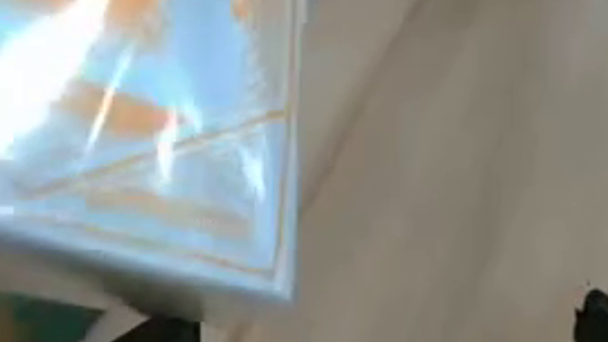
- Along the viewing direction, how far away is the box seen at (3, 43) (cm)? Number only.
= 7.9
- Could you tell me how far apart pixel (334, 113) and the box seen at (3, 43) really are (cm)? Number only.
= 24.6
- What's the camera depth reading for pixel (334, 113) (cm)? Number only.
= 32.1
